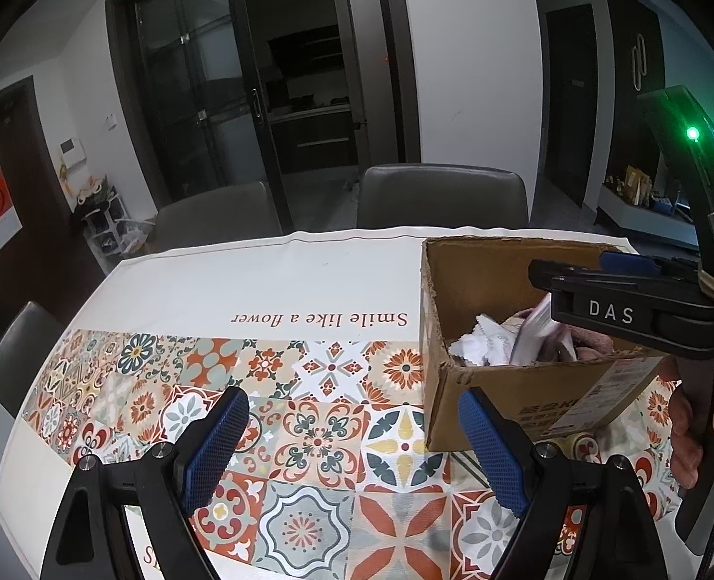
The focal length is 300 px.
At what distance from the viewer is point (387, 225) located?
62.5cm

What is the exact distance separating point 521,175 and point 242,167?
4.834ft

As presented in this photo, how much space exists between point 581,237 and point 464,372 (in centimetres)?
59.6

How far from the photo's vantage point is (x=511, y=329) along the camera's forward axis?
0.28 meters

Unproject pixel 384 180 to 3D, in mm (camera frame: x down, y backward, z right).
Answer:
(-236, -601, 58)

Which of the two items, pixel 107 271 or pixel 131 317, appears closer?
pixel 131 317

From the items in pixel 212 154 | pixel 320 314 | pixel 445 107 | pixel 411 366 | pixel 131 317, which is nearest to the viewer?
pixel 411 366

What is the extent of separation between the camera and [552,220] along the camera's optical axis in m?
2.04

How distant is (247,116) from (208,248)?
104.1 centimetres

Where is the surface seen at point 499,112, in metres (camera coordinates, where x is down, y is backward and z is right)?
(-0.803, -1.038, 0.633)

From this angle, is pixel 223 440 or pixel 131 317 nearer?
pixel 223 440

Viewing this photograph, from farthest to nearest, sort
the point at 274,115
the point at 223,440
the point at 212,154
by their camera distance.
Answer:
the point at 274,115 → the point at 212,154 → the point at 223,440

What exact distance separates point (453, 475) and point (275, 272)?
43.7 cm

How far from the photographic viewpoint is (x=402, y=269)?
1.608 feet

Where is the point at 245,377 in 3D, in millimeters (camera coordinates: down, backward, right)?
(113, -355, -146)

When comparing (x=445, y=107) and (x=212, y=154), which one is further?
(x=212, y=154)

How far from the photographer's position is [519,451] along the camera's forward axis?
0.07 m

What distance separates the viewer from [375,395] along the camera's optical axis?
318 mm

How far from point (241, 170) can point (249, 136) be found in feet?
0.71

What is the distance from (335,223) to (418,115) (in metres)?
1.19

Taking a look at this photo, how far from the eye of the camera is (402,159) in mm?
1307

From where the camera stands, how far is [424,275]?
0.761 feet

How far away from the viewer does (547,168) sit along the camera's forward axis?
277.8 centimetres
